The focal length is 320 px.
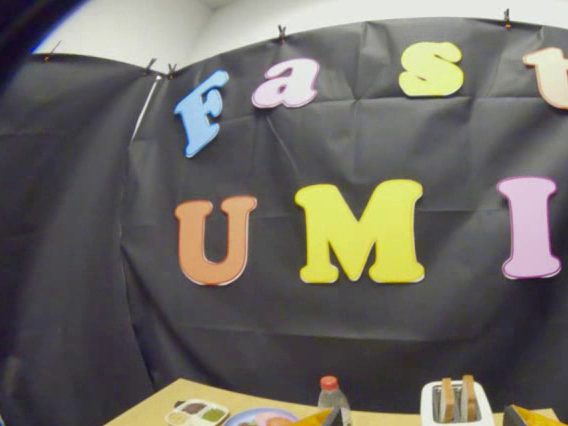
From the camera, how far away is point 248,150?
3.450ft

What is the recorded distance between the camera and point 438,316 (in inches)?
27.54

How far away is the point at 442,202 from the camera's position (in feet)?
2.492

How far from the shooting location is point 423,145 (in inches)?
31.87

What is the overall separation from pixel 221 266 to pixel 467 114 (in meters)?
0.894

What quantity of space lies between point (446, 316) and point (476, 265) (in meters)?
0.171

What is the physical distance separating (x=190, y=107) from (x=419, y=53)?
2.954 ft

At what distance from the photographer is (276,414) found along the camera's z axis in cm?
66.0

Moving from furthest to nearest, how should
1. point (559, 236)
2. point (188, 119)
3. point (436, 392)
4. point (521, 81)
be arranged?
1. point (188, 119)
2. point (521, 81)
3. point (559, 236)
4. point (436, 392)

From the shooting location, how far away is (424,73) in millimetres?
856

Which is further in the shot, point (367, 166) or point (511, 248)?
point (367, 166)

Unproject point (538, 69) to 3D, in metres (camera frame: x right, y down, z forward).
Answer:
(0.697, -0.588, 0.694)

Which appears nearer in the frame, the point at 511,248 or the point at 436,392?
the point at 436,392

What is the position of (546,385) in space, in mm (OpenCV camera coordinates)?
(655, 527, 517)

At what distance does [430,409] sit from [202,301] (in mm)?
806

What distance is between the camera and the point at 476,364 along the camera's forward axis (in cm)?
63.1

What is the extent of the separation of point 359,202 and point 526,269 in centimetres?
48.7

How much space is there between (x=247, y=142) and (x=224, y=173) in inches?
5.28

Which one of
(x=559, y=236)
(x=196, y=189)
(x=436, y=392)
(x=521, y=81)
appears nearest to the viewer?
(x=436, y=392)

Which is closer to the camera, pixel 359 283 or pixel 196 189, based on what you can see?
pixel 359 283

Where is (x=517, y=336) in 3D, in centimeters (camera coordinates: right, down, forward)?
(57.1, 35.7, 59.6)

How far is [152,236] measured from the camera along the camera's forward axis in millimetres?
1178

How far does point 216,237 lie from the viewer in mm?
1036
